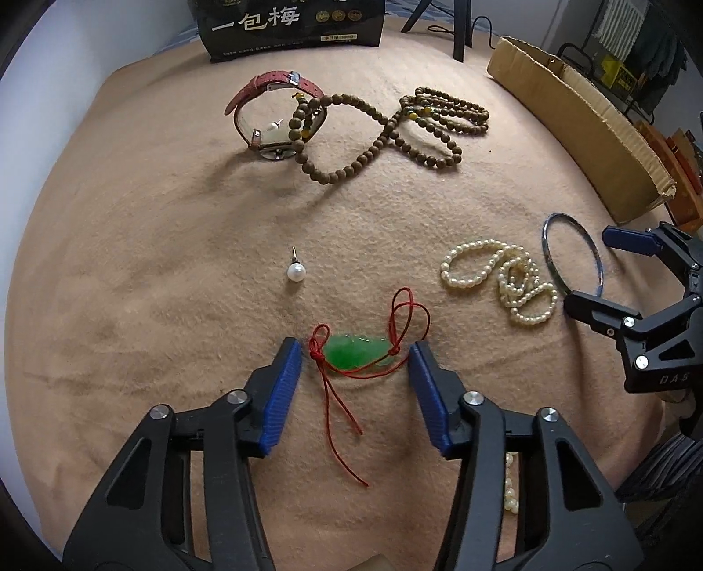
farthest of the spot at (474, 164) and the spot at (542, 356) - the spot at (474, 164)
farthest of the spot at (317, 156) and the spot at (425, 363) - the spot at (317, 156)
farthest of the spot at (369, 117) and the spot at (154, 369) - the spot at (369, 117)
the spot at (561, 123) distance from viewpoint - 7.1 inches
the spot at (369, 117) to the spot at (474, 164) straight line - 3.4 inches
